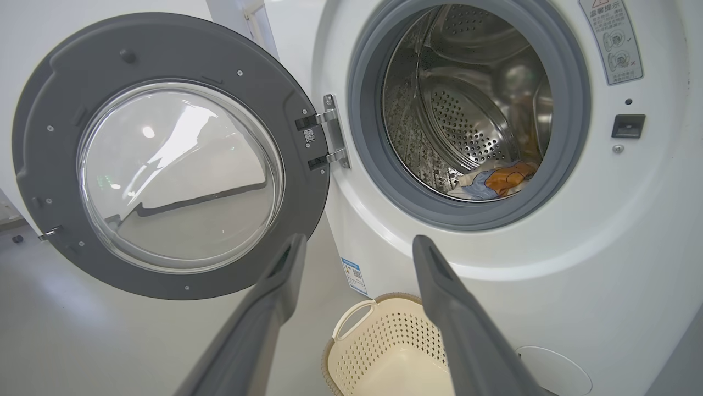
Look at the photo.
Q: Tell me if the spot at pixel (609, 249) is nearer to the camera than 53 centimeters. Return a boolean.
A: true
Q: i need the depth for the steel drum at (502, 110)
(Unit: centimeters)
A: roughly 56.3 centimeters
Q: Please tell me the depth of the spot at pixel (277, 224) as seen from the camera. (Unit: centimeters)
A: roughly 47.6 centimeters
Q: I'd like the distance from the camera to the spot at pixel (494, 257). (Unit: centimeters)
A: roughly 38.5 centimeters
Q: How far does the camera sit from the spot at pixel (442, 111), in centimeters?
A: roughly 64.1 centimeters
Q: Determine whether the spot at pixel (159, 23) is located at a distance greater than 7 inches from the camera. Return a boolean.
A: true
